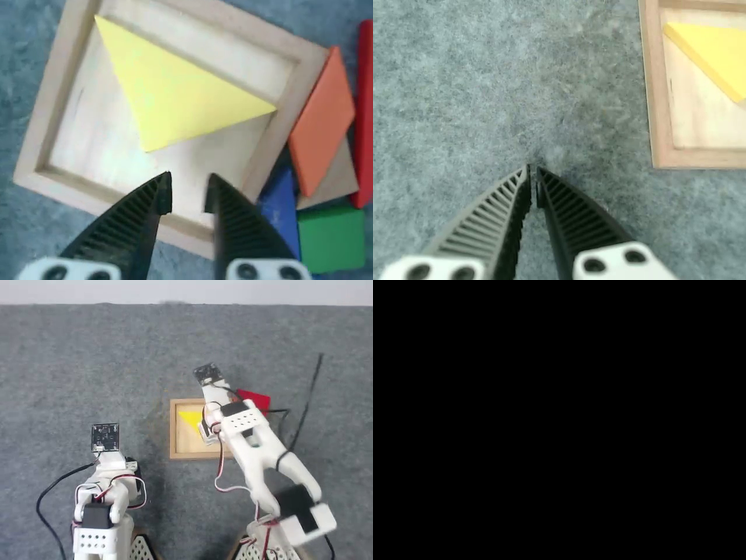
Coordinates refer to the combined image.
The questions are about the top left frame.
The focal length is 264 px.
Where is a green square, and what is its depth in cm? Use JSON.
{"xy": [332, 239], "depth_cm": 14.8}
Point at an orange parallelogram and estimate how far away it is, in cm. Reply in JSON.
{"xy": [320, 128], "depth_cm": 13.3}
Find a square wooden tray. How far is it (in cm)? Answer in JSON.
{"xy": [54, 99], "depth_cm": 14.0}
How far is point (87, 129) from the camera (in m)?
0.149
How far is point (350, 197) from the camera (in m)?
0.150
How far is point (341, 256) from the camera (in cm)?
14.9
